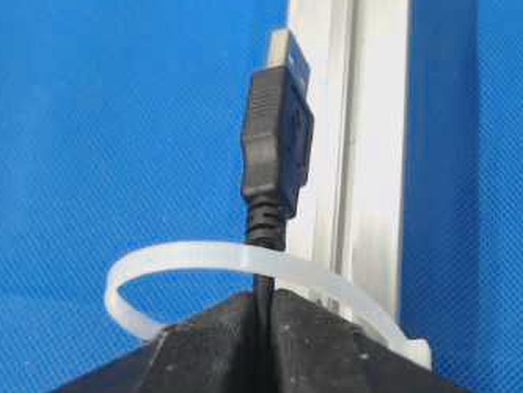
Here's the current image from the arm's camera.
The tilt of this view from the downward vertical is 30°.
